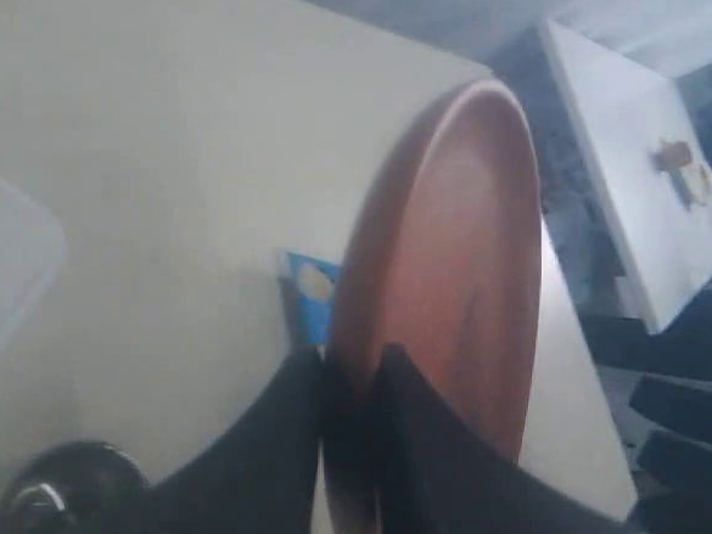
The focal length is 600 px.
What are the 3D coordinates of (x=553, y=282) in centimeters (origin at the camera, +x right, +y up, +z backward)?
(29.8, -2.3, -91.1)

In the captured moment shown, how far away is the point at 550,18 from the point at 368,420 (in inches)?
60.04

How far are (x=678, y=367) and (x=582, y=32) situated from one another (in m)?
1.024

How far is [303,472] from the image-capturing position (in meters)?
0.080

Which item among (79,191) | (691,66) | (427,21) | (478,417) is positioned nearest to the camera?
(478,417)

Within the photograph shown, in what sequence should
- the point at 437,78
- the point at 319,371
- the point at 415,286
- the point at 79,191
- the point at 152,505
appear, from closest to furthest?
the point at 152,505
the point at 319,371
the point at 415,286
the point at 79,191
the point at 437,78

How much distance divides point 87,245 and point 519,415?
0.917 feet

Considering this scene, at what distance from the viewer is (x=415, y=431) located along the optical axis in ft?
0.274

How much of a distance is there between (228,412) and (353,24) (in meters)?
0.515

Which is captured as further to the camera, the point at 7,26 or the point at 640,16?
the point at 640,16

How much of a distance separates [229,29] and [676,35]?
1.760 meters

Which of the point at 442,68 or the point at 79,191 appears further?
the point at 442,68

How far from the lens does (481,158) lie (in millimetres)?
197

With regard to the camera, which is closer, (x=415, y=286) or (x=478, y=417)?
(x=415, y=286)

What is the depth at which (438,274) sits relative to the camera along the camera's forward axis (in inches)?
7.53

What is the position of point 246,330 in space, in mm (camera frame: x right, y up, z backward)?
(-82, -47, -449)

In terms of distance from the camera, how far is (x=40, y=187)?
36.9 centimetres

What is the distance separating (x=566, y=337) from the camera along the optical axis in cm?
87.9

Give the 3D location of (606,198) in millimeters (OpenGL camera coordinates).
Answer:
(537, 147, -1288)

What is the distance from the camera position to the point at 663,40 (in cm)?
185.9

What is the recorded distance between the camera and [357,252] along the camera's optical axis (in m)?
0.112

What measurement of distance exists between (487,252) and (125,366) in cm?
25.0

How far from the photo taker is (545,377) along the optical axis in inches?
31.03
